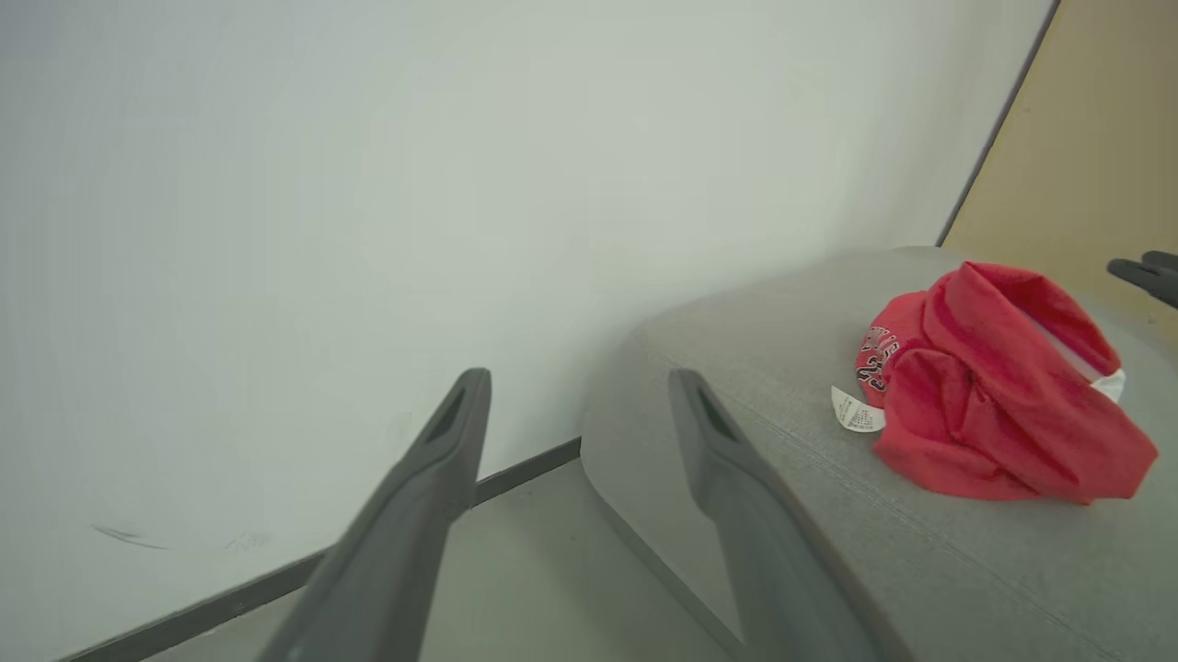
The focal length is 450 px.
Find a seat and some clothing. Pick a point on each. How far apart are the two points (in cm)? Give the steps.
Seat: pixel (919, 570), depth ≈ 30.7 cm
Clothing: pixel (994, 413), depth ≈ 30.6 cm
Difference across the image ≈ 12.3 cm
Depth difference = 30.7 − 30.6 = 0.1 cm
Distance = √(difference across the image² + depth difference²) = √(12.3² + 0.1²) = 12.3 cm
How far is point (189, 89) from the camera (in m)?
0.274
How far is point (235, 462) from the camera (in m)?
0.413
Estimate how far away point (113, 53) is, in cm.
24.4
